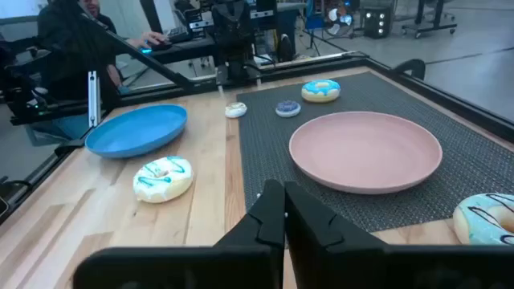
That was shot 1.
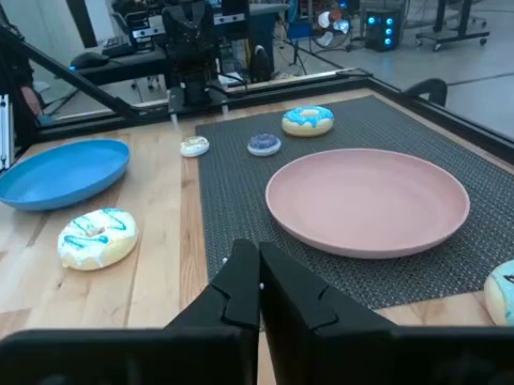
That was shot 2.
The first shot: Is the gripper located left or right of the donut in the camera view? Right
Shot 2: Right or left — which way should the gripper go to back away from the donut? Right
